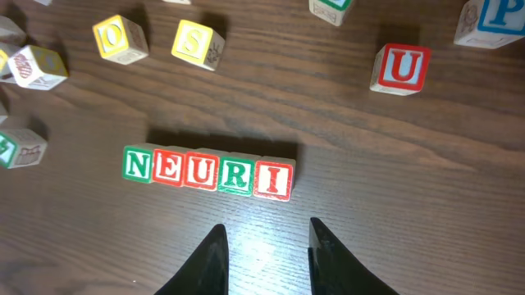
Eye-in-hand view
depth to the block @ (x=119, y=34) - 23 centimetres.
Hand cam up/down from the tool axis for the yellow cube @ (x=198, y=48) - Up.
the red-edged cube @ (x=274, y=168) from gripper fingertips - 12 centimetres.
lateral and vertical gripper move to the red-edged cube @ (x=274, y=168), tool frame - Right: 1 centimetre / down: 3 centimetres.
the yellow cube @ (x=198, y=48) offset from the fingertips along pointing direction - 16 centimetres.
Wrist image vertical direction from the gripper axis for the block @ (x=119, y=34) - Up.
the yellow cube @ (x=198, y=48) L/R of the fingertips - Left.
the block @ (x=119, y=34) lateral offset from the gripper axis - Left: 12 centimetres.
